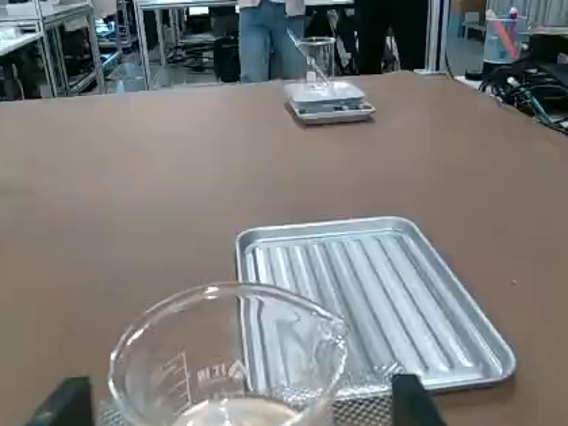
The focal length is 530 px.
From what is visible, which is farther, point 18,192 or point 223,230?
point 18,192

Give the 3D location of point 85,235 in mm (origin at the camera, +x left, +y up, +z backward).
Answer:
(233, -27, -613)

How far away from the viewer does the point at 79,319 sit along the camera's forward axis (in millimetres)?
470

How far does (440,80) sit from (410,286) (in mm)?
904

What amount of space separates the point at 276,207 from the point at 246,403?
0.409 meters

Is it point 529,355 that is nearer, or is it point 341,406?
point 341,406

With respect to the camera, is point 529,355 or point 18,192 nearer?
point 529,355

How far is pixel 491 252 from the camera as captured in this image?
54.7 centimetres

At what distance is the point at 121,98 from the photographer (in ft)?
4.064

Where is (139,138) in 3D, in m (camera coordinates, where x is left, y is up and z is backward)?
(0.262, 0.135, -0.942)

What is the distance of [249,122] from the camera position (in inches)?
39.53

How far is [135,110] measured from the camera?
1.126m

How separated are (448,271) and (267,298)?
0.720 ft

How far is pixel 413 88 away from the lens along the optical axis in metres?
1.198

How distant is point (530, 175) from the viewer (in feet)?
2.387

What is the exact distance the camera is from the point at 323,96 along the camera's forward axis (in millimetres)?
1029

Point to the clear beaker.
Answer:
(226, 363)

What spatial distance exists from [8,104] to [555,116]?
1.198m
